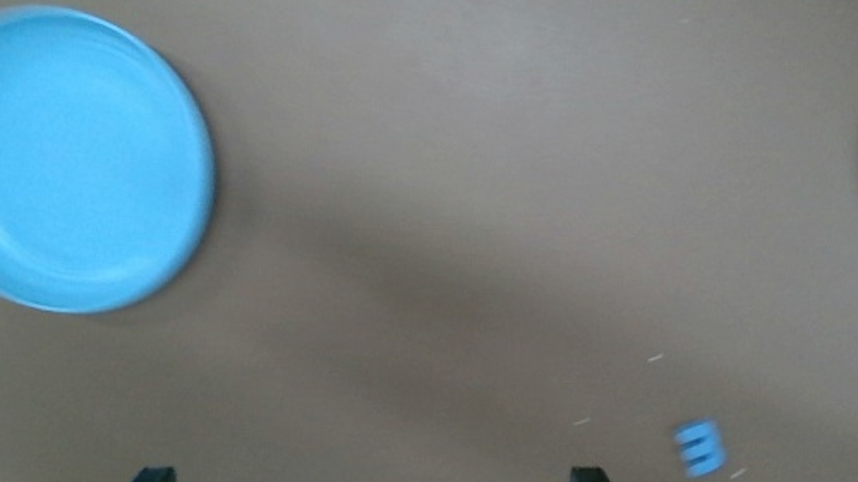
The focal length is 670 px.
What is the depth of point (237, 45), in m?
0.437
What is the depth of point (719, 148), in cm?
43.7
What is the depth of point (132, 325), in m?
0.472
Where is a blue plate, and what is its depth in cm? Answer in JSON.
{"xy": [59, 158], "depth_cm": 44.8}
